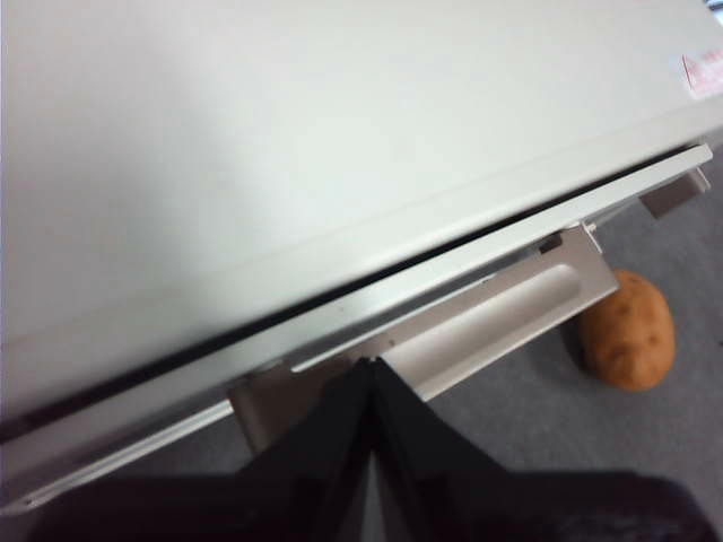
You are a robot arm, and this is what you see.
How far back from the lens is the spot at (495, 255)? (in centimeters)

approximately 14.8 cm

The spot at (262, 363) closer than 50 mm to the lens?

no

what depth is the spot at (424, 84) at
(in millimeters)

approximately 163 mm

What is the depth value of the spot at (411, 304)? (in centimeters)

approximately 15.0 cm

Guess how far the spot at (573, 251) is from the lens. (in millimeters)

approximately 172 mm

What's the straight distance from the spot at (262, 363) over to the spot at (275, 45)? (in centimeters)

approximately 9.3 cm

